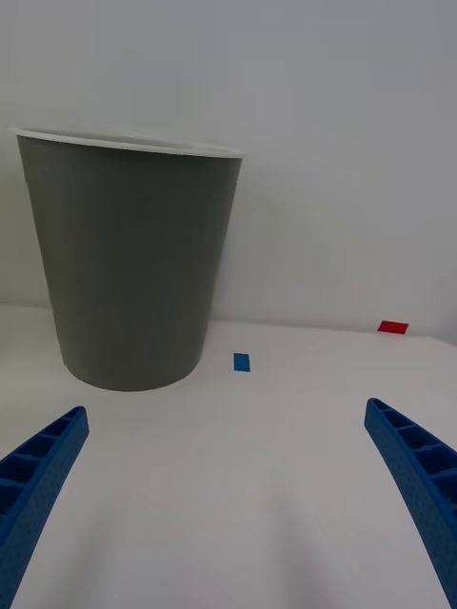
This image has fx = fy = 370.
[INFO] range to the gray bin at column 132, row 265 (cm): 30.8
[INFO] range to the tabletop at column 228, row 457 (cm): 31.2
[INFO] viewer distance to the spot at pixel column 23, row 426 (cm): 31.5
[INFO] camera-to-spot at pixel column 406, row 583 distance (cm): 23.5
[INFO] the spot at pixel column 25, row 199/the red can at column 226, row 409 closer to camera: No red can in view.
